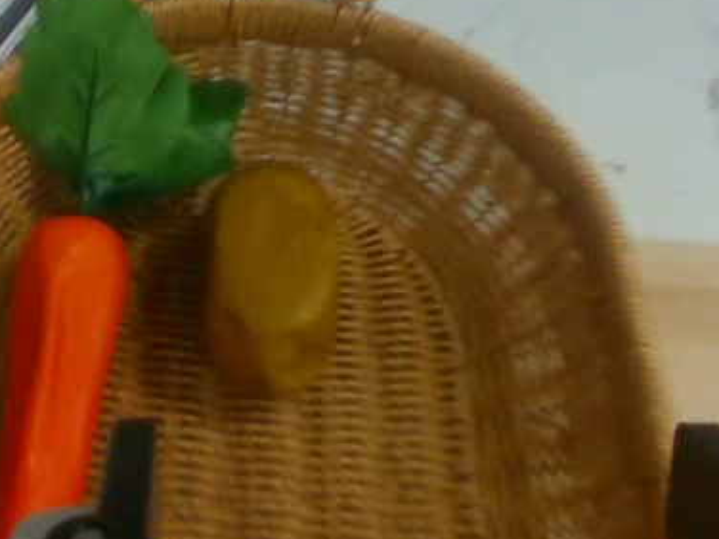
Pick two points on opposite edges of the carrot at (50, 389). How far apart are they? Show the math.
Physical size ≈ 3.4 cm
Endpoints: (8, 385), (103, 396)
Apparent size = sqrt((103 - 8)^2 + (396 - 385)^2) = 96 px
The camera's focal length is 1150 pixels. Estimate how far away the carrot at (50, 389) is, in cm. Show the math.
Distance = focal length * physical size / apparent size = 1150 * 3.4 / 96 = 40.7 cm
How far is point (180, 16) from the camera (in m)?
0.456
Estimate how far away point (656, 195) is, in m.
0.496
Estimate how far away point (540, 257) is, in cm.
42.8
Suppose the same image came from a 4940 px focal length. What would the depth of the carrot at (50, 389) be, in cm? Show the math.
Distance = focal length * physical size / apparent size = 4940 * 3.4 / 96 = 175.0 cm
